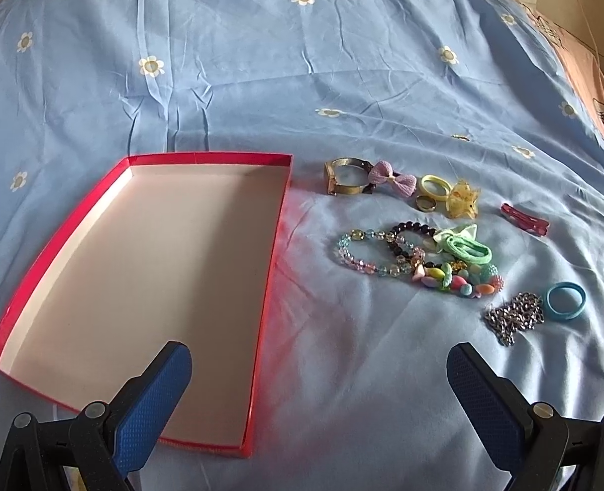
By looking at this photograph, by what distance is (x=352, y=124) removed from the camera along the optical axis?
42.3 cm

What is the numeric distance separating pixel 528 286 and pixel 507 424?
7.61 inches

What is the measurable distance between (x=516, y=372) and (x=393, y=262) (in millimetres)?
127

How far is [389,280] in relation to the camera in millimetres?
216

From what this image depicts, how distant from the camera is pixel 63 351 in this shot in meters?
0.167

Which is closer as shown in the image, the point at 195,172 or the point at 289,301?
the point at 289,301

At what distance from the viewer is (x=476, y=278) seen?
20.4 cm

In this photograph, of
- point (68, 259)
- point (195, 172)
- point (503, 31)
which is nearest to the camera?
point (68, 259)

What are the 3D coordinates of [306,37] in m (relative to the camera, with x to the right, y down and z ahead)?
(0.003, -0.400, 0.492)

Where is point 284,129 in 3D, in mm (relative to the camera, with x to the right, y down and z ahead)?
(-25, -162, 407)

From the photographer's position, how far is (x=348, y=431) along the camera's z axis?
0.138 m

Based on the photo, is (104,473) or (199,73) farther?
(199,73)

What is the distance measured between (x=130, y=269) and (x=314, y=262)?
15.6 centimetres

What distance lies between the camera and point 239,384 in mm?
163

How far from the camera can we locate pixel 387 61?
0.512 meters

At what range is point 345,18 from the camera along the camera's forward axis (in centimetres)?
49.1

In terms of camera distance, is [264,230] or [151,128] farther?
[151,128]

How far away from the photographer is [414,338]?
0.175 metres

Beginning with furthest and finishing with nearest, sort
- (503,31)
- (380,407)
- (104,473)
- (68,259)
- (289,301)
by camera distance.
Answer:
(503,31) → (68,259) → (289,301) → (380,407) → (104,473)

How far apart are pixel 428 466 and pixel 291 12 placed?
67.8 centimetres

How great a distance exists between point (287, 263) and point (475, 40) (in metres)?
0.730

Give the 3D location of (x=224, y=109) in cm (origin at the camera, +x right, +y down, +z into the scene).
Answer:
(-13.1, -22.7, 46.8)

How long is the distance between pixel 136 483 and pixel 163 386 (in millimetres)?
104
